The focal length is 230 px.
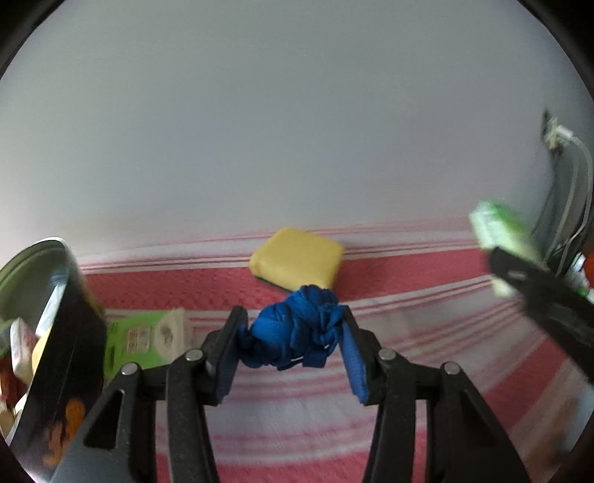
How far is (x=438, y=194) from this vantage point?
271 mm

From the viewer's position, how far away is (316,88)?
6.76 inches

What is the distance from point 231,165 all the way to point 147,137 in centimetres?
9.5

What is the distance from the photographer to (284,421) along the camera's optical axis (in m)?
0.115

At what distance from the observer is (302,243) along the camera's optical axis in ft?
0.670

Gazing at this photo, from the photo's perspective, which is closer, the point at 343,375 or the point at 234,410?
the point at 234,410

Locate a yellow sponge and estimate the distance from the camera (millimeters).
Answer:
(297, 262), 183 millimeters

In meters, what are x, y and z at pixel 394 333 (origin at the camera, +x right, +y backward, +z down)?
(0.083, -0.163, 0.064)

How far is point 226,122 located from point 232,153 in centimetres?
3.3

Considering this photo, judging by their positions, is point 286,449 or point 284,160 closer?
point 286,449

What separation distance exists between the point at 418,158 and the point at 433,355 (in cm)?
22.2

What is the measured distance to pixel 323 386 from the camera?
0.134m

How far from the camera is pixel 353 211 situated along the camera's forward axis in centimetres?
27.2

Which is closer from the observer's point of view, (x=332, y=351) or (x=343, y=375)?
(x=332, y=351)

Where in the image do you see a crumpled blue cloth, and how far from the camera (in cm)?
[293,330], 9.8 cm

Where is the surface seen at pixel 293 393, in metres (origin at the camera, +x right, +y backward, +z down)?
(0.002, -0.130, 0.092)

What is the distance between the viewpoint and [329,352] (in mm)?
102

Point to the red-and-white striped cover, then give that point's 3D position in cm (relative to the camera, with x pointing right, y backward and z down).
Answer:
(426, 356), at (10.8, -14.4, 8.1)

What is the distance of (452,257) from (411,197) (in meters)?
0.096

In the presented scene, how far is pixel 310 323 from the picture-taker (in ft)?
0.336
